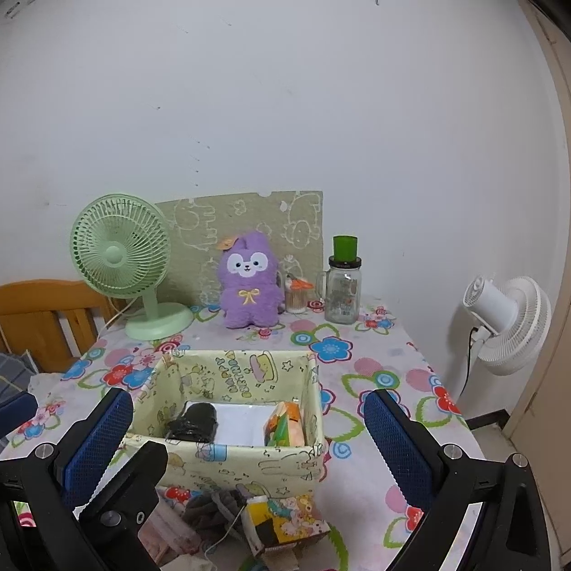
Query: Which image half, right or left, should the arm drop a lid in so it shares a side with the green desk fan?
[A] left [B] right
Result: A
Query: Sweeping your eyes across this photo in one direction, from which side, left or right, should you start so that the purple plush bunny is seen before the green desk fan?
[A] right [B] left
Result: A
